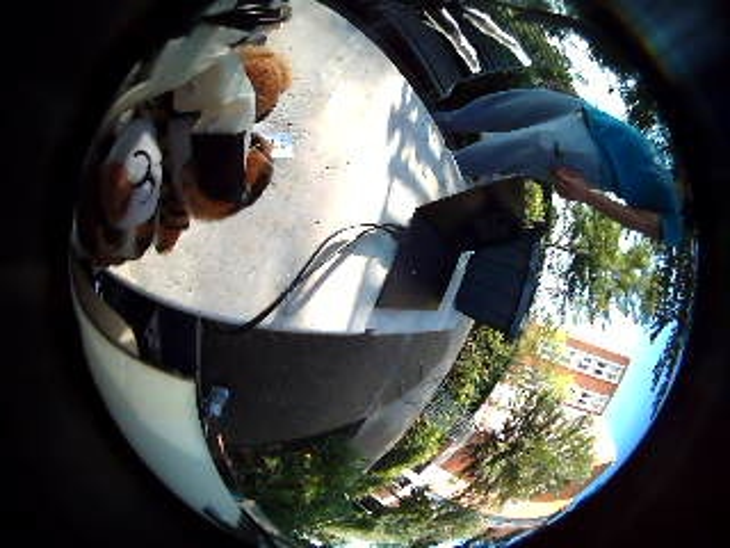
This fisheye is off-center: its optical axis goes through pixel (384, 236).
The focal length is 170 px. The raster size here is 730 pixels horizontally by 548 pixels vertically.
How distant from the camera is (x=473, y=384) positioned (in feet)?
10.211

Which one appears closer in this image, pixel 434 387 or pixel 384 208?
pixel 384 208

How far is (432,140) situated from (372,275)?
1.266ft

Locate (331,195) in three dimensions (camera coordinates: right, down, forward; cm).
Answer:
(-7.7, -8.9, 25.7)

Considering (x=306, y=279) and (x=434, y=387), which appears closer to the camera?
(x=306, y=279)

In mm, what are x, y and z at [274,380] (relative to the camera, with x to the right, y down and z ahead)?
(-612, 738, 736)

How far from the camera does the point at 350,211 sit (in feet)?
0.941

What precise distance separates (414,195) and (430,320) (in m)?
0.498

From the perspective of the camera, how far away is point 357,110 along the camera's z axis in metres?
0.242

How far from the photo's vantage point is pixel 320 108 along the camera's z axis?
0.202 m

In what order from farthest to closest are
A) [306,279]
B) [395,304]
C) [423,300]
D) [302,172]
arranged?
[423,300], [395,304], [306,279], [302,172]

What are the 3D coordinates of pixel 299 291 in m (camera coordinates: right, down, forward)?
(-0.132, 0.063, 0.263)

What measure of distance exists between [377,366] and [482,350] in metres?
3.351

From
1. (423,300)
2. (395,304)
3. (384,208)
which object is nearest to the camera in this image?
(384,208)

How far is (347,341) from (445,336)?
6.485 feet

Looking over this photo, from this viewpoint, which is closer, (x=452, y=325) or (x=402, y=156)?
(x=402, y=156)

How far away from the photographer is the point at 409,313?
20.43 inches

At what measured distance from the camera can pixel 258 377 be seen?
67.0 centimetres

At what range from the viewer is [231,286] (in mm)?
186

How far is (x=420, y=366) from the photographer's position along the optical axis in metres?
2.061

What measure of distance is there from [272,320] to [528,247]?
0.847 m

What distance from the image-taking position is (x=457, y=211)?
1.213ft

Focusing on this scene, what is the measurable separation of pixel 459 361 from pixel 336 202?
469.8cm
